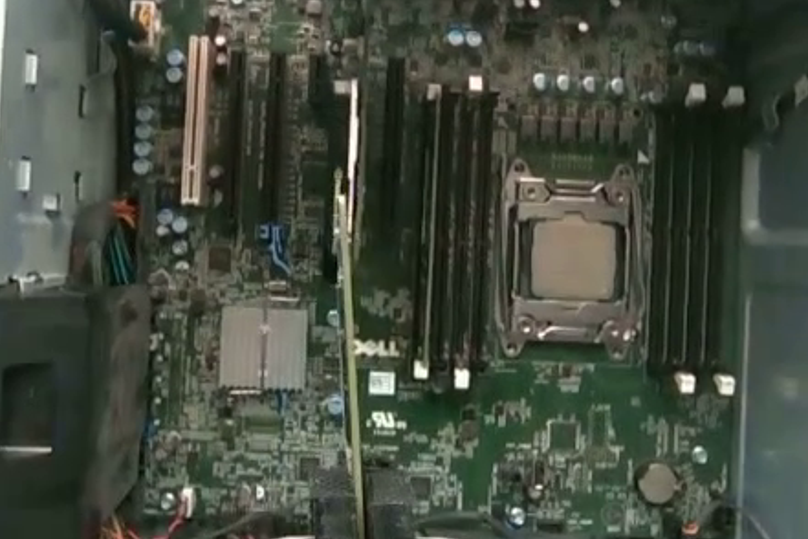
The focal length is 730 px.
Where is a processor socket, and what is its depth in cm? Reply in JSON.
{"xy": [572, 257], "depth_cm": 37.5}
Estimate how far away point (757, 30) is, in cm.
37.4
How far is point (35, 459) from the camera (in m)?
0.246
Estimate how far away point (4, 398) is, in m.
0.244
